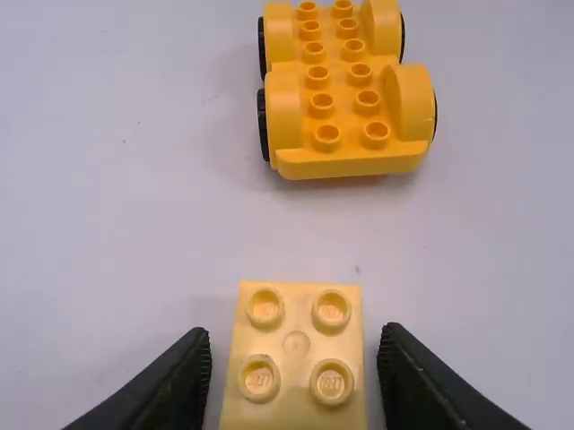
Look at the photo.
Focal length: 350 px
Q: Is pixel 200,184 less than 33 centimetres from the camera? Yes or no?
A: yes
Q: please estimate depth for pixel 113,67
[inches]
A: That's 6.9 inches.
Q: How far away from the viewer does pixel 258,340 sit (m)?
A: Estimated at 0.084 metres.
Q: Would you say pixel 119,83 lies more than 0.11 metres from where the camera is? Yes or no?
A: yes
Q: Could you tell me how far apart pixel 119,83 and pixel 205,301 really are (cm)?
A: roughly 12.2 centimetres
